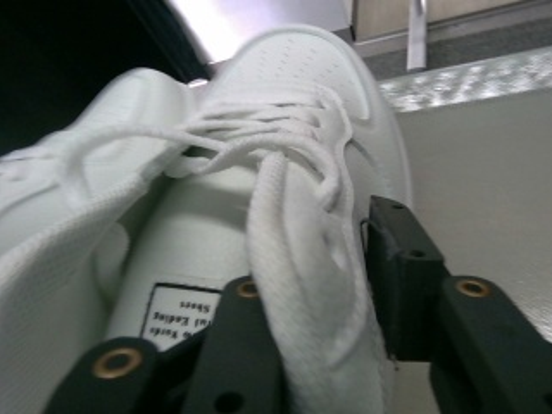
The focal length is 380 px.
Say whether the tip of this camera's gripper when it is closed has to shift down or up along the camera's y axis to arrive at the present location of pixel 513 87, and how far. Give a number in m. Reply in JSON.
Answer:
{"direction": "up", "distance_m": 0.070}

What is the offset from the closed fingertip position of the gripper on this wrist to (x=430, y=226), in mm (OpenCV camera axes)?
(50, 0, 50)

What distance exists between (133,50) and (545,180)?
1453 mm

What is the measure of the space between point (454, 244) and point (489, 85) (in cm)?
9.3

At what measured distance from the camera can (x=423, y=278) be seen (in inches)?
2.87

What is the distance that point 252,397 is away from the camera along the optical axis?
5.1 cm

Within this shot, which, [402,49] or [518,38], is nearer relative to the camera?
[518,38]

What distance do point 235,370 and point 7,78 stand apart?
4.570ft

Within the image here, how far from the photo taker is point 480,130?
0.177 metres

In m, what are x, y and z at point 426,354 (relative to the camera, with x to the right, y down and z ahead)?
(0.031, 0.030, 0.073)

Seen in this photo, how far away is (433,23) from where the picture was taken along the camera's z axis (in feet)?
4.745

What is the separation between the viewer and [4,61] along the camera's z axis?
1.125 meters

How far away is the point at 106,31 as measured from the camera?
126.7 cm

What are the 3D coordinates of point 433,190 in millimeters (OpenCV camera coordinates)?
(74, -8, 170)

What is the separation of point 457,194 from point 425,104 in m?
0.060

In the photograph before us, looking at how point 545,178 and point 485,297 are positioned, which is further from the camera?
point 545,178

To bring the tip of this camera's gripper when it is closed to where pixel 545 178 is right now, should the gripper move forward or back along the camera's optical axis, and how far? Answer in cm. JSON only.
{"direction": "forward", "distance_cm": 4.0}

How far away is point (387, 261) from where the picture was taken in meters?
0.081

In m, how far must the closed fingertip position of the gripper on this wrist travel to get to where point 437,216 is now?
0.075

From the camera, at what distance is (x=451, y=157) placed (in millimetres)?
176

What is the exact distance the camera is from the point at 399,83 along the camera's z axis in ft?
0.687

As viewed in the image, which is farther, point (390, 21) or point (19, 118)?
point (390, 21)

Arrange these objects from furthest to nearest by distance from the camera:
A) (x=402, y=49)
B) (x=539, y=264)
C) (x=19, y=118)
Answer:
(x=402, y=49), (x=19, y=118), (x=539, y=264)

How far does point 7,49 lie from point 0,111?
0.180 metres

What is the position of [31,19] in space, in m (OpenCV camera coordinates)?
(-0.688, -0.531, 1.118)

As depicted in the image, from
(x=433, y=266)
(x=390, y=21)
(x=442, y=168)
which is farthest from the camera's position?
(x=390, y=21)

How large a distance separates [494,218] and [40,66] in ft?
4.535
